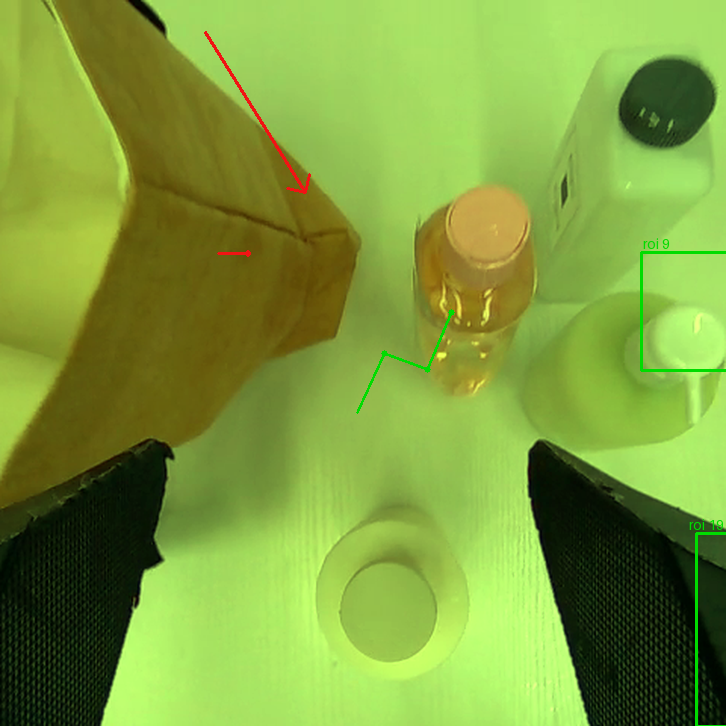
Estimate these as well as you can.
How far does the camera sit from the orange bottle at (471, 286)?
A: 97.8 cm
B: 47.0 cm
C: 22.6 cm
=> C
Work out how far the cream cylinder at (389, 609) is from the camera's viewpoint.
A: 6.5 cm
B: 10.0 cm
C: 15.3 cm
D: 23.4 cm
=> D
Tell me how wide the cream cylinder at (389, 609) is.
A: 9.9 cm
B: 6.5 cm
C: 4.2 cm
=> B
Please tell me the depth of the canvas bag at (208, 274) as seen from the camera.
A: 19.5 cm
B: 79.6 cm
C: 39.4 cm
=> A
